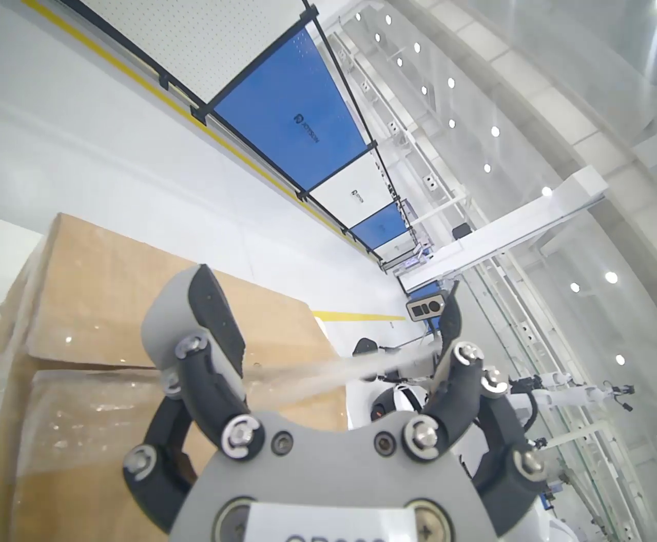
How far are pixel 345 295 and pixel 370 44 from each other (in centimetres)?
704.8

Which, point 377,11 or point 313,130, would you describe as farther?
point 377,11

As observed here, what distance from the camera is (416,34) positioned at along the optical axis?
5.474 meters

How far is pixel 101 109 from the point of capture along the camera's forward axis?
1.116m

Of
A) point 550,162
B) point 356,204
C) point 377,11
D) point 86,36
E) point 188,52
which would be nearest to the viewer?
point 86,36

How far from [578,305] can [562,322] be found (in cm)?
54.5

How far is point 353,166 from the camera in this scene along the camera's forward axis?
2.984 m

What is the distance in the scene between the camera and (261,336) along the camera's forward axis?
0.927ft

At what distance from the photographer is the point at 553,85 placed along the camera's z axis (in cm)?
416.5

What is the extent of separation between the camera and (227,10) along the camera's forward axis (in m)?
1.392

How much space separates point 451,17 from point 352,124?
508.7 cm

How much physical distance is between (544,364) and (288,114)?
753.7 cm

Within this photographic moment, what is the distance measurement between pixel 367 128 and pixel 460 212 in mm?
4563

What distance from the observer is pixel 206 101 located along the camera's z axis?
70.88 inches

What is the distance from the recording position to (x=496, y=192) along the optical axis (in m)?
5.986

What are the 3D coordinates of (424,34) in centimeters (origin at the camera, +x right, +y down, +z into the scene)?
(211.8, -553.1, 533.9)

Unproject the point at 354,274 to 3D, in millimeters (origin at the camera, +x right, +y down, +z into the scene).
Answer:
(326, 53, 3646)

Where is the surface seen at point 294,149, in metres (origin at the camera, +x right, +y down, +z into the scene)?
(-0.398, -1.248, 2.486)

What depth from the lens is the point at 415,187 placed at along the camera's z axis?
6147 millimetres

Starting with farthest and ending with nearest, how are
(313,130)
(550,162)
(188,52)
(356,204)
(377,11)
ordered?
(377,11) > (550,162) > (356,204) > (313,130) > (188,52)

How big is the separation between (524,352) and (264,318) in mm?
7907

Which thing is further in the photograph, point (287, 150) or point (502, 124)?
point (502, 124)

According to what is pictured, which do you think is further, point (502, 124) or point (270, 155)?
point (502, 124)
